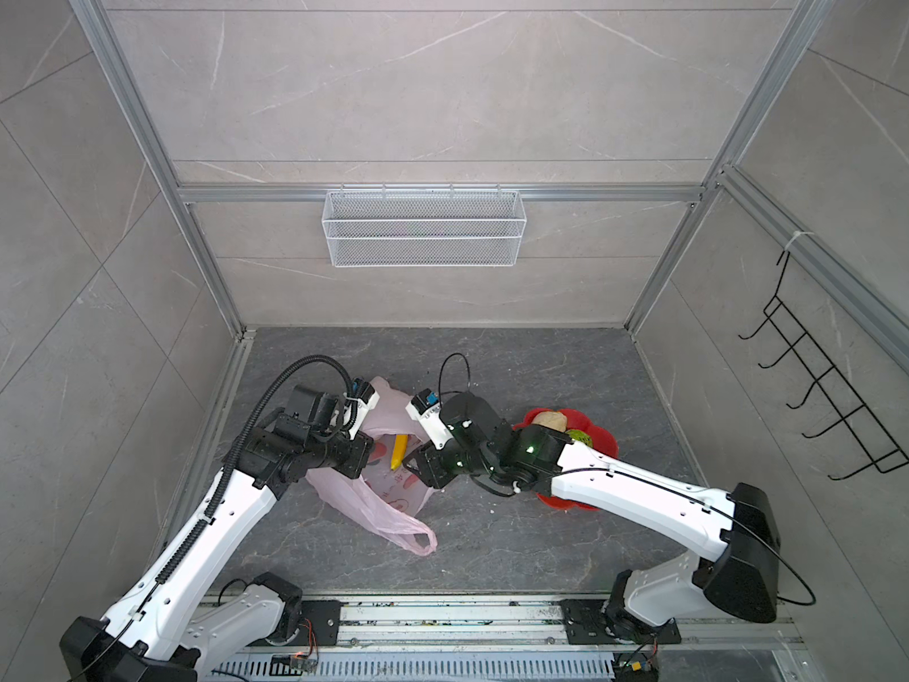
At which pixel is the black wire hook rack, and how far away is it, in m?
(887, 454), 0.594 m
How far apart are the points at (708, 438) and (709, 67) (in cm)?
76.8
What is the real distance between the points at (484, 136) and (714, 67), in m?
0.434
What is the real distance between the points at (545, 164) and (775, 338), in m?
0.568
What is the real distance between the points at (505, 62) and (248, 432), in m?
0.768
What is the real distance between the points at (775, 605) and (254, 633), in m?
0.637
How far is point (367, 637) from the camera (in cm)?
74.2
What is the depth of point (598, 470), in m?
0.491
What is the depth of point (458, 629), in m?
0.746
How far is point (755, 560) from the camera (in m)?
0.393
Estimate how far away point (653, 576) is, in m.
0.597
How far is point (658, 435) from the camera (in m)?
1.010
